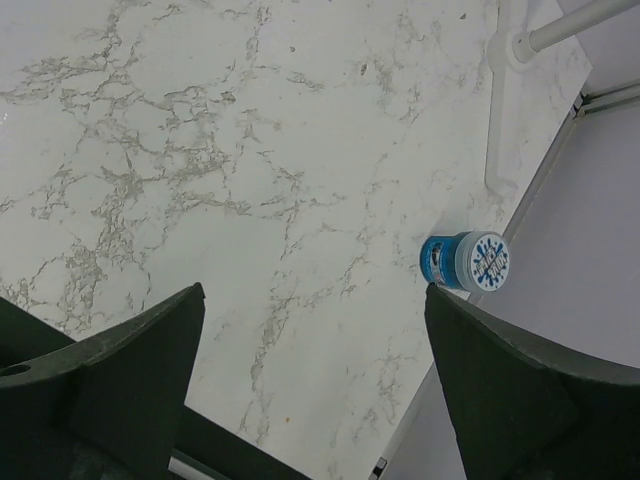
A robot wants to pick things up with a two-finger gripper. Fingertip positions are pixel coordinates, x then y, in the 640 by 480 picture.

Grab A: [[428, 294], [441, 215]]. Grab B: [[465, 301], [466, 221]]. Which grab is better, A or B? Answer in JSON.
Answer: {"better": "B", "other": "misses"}

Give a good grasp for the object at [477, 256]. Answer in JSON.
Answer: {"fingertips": [[464, 301], [468, 222]]}

